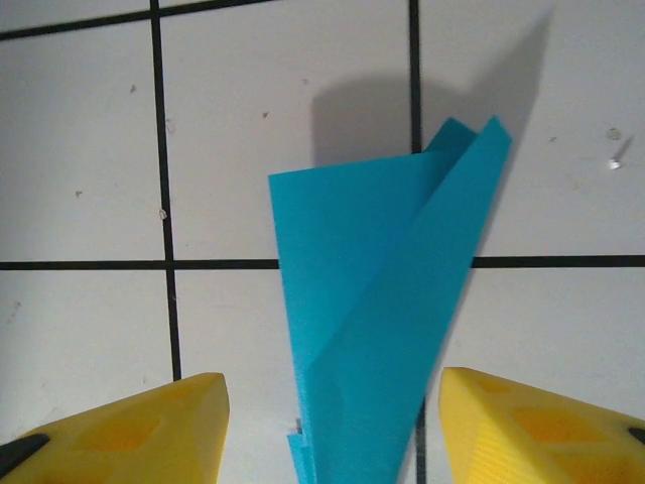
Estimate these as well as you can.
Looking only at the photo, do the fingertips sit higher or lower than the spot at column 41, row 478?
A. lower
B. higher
B. higher
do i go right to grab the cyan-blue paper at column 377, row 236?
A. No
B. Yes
B. Yes
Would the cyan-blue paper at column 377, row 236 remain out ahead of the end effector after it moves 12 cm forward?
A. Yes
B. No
B. No
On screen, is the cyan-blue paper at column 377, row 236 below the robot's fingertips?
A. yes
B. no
B. no
